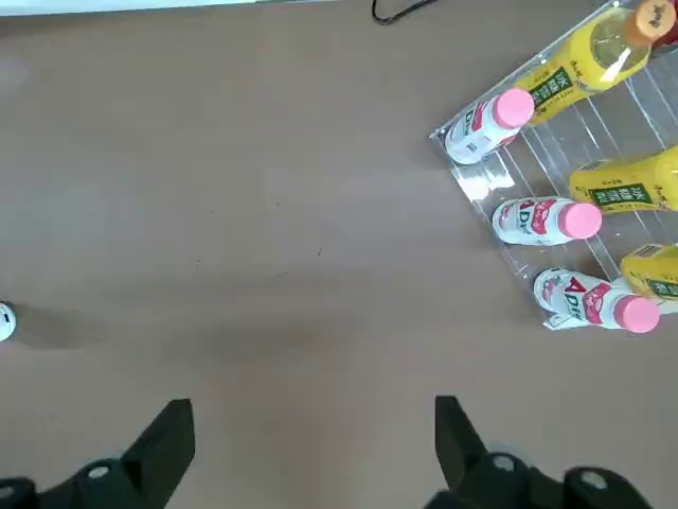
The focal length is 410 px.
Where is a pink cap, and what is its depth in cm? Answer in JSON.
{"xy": [637, 313], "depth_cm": 42.8}
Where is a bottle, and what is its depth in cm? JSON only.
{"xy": [585, 297], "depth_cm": 49.3}
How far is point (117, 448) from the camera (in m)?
0.675
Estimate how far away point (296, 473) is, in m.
0.670
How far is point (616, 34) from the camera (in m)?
0.341
